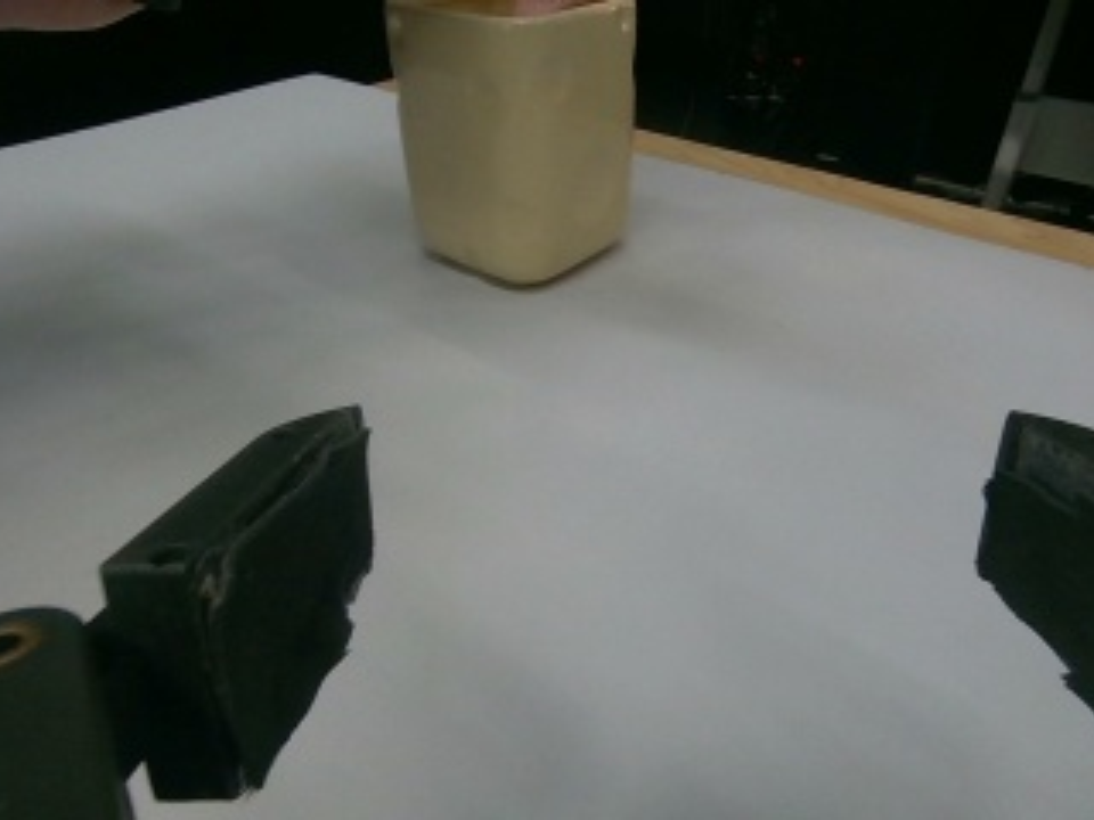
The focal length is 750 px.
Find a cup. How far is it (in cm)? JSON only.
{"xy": [514, 66], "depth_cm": 27.0}
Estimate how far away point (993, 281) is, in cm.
34.2
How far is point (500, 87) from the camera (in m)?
0.275
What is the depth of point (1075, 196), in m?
1.504
